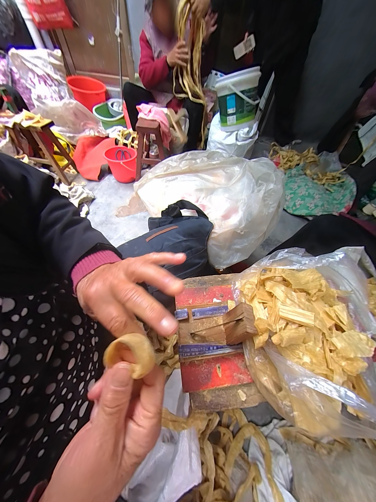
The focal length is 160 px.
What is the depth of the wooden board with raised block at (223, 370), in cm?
27.9
